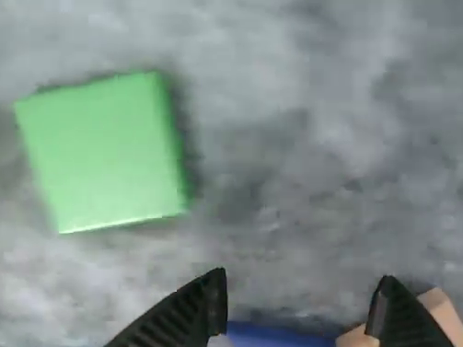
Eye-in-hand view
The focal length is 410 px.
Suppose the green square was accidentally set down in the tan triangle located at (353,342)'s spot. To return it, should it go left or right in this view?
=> left
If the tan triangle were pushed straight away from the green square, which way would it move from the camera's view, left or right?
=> right
